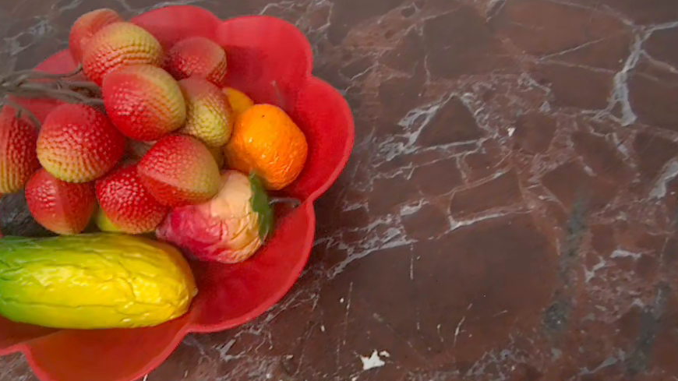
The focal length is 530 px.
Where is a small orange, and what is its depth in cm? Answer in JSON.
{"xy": [270, 147], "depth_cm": 30.4}
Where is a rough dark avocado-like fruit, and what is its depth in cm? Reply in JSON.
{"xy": [15, 222], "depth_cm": 31.1}
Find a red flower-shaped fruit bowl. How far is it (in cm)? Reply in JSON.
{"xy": [82, 361], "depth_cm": 27.1}
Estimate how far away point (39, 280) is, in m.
0.276
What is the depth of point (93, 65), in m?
0.286
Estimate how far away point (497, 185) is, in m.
0.324
